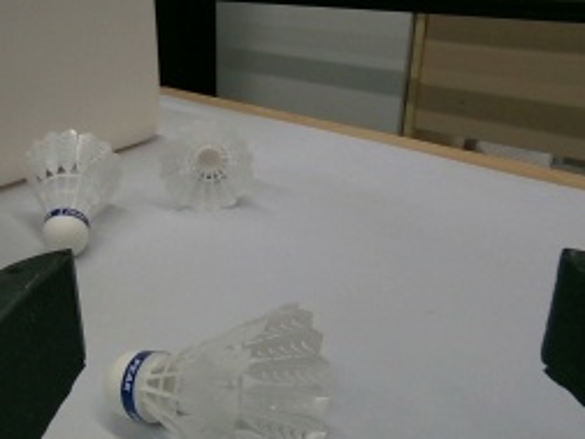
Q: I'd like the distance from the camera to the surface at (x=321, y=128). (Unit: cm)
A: 57.0
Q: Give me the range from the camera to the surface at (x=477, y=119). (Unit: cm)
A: 145.4
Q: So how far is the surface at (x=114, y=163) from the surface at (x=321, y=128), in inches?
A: 11.2
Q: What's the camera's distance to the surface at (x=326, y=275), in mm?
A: 281
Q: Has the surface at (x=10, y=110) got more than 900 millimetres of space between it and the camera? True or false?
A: False
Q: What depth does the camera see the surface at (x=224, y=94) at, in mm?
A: 1920
